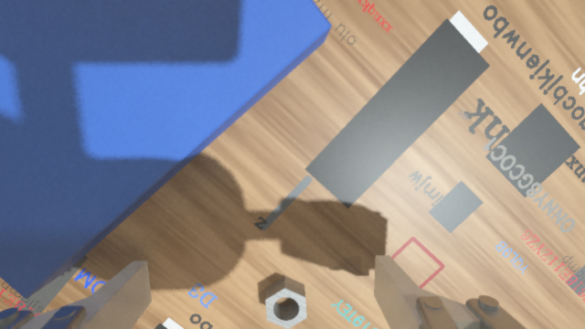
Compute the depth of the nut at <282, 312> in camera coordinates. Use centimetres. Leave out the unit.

11.4

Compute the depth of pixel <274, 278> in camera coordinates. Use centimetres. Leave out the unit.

11.5

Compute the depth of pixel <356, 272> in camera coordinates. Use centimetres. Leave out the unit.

11.5

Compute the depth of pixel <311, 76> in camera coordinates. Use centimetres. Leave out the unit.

10.1

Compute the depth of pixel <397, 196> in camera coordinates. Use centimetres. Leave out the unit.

11.0

